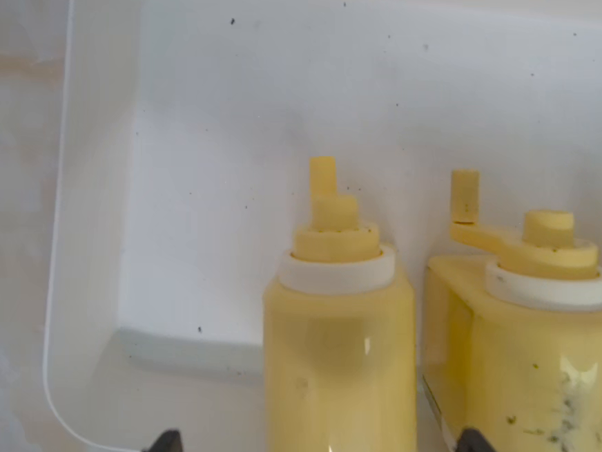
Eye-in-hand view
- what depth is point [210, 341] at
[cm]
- 21.7 cm
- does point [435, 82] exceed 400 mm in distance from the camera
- no
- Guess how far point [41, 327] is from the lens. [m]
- 0.225 m
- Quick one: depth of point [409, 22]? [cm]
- 19.4 cm
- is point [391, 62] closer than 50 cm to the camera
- yes
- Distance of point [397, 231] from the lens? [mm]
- 204 mm
